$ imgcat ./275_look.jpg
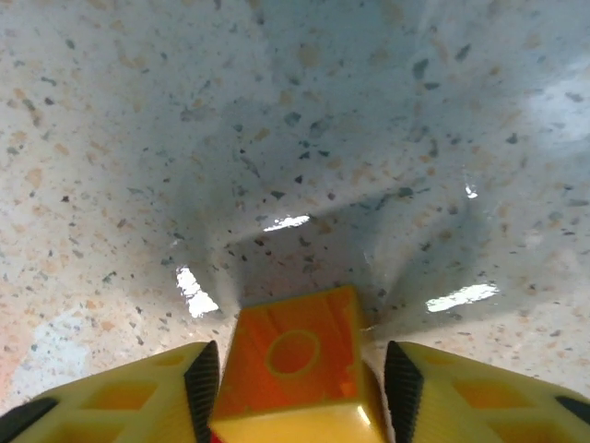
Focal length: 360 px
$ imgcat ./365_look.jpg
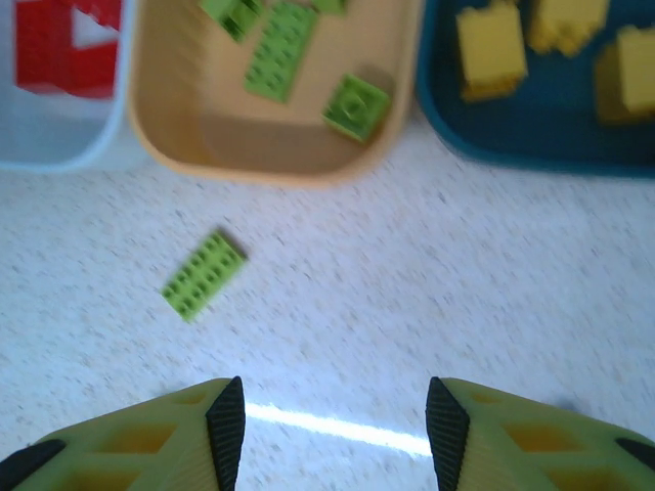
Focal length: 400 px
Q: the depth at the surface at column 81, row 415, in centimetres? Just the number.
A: 31.6
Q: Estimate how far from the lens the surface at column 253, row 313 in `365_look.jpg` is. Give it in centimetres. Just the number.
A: 28.8
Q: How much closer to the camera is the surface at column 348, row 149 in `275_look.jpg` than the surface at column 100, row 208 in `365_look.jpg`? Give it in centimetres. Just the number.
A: 24.0
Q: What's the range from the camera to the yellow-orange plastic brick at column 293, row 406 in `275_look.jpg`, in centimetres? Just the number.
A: 7.0
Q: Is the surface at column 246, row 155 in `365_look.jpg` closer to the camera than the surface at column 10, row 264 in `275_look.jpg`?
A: no
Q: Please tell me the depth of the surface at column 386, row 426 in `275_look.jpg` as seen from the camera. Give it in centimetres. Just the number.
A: 9.0
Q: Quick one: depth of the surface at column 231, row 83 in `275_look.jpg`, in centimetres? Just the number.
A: 6.6
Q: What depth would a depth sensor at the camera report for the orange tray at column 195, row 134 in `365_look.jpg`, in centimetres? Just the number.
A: 28.8
